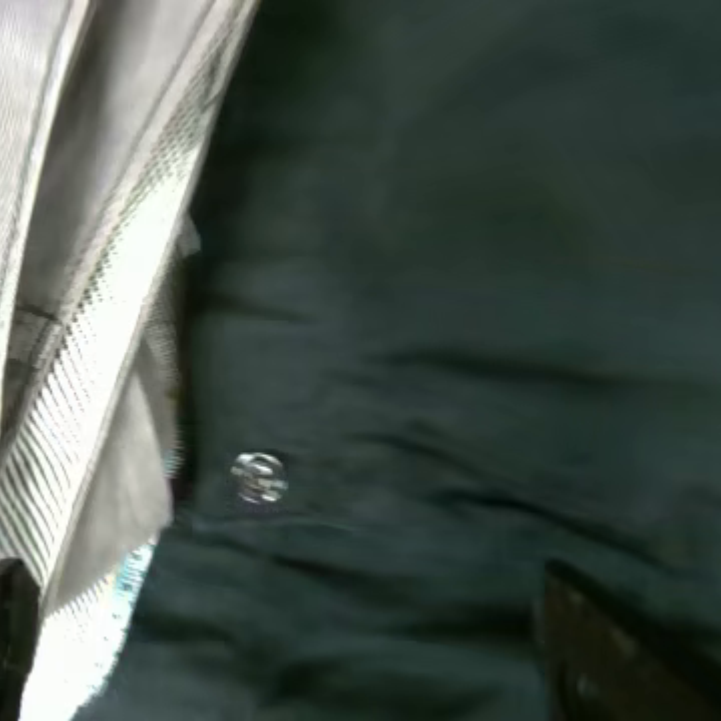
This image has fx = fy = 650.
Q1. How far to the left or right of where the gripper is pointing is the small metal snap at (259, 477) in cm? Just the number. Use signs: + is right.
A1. -0.9

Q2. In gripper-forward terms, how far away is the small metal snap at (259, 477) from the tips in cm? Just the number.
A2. 9.9

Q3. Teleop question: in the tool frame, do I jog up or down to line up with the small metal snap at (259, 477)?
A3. down

